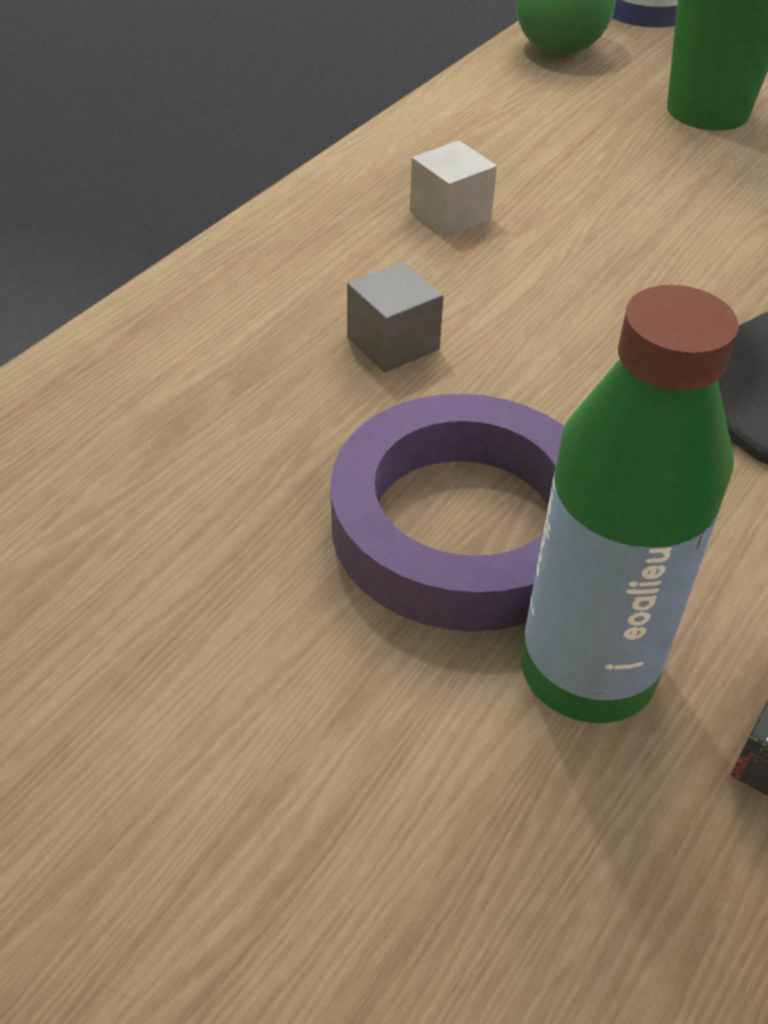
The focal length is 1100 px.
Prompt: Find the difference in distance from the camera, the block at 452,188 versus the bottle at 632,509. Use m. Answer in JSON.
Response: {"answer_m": 0.272}

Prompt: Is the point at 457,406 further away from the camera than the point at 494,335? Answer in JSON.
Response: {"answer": false}

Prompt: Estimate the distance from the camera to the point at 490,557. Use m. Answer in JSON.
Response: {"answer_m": 0.418}

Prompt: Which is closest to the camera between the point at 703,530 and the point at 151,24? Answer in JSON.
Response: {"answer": "point at 703,530"}

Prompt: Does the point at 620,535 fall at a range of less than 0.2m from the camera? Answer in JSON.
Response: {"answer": false}

